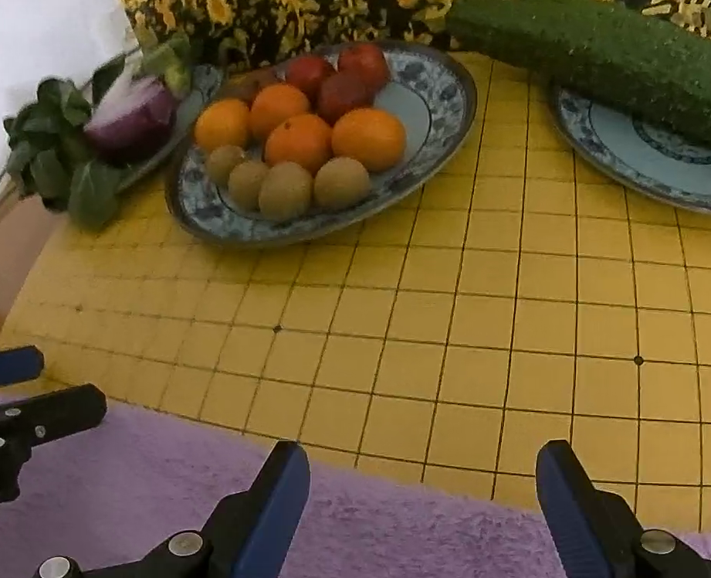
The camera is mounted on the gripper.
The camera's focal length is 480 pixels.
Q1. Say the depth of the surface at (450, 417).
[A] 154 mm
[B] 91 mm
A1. A

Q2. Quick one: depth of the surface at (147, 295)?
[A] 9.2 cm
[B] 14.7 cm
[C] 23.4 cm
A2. C

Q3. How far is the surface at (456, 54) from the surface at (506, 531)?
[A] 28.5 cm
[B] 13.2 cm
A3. A

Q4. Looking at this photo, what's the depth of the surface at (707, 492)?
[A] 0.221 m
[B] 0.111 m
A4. B

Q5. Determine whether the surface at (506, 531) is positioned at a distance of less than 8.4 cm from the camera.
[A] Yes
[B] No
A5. B

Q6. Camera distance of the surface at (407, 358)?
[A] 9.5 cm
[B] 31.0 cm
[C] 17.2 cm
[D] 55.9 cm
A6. C

